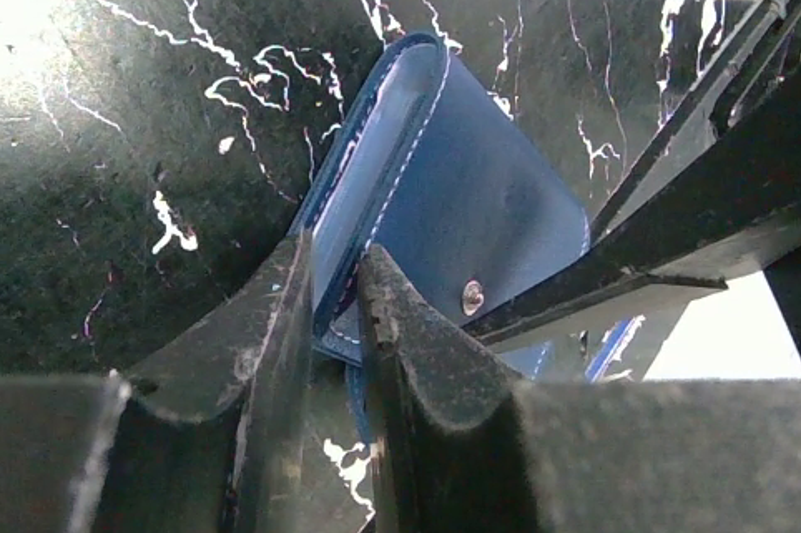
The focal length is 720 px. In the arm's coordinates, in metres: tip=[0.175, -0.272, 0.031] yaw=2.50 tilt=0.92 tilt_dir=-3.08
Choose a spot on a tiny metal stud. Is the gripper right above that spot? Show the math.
Tiny metal stud: at (469, 294)
Where the gripper would land: (277, 226)
Error right in the picture ~ 0.051 m
Error up in the picture ~ -0.029 m
Picture right, in the arm's axes = (cos(yaw), sin(yaw)) = (cos(2.50), sin(2.50)) = (-0.801, 0.598)
Picture up, in the arm's axes = (-sin(yaw), cos(yaw)) = (-0.598, -0.801)
Move = error right * picture right + error up * picture up = 0.051 * (-0.801, 0.598) + (-0.029) * (-0.598, -0.801) = (-0.024, 0.054) m
New position = tip + move = (0.175, -0.272) + (-0.024, 0.054) = (0.151, -0.218) m
Length of the move = sqrt((-0.024)**2 + 0.054**2) = 0.059 m
Lined up (within 0.02 m)? 0.059 >= 0.02, so no
